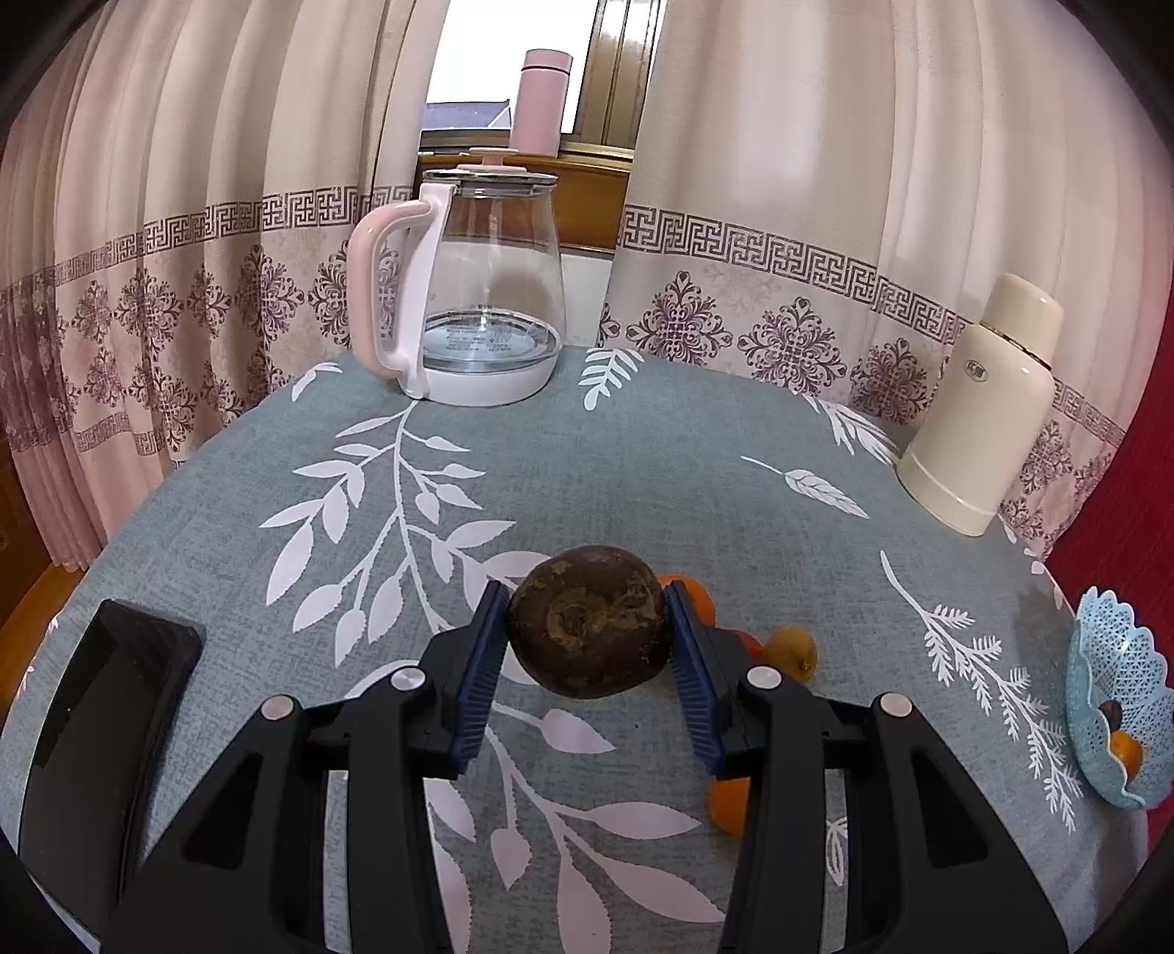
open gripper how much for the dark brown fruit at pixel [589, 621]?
4.0 cm
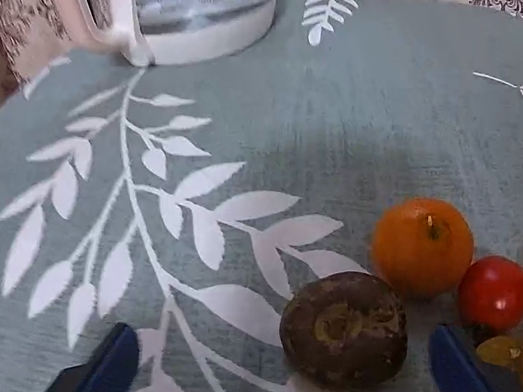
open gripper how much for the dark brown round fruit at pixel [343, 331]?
4.1 cm
